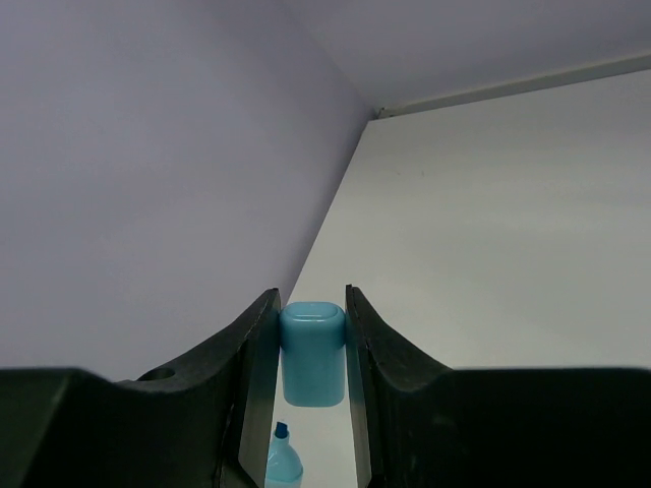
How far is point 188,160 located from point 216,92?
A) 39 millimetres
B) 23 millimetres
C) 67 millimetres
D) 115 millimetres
D
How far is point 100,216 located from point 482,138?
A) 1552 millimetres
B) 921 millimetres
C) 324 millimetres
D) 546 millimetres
D
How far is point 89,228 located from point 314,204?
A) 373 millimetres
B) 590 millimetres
A
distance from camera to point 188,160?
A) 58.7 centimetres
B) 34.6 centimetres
A
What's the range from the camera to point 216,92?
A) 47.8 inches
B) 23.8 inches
B
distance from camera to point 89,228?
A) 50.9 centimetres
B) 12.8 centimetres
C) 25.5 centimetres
A
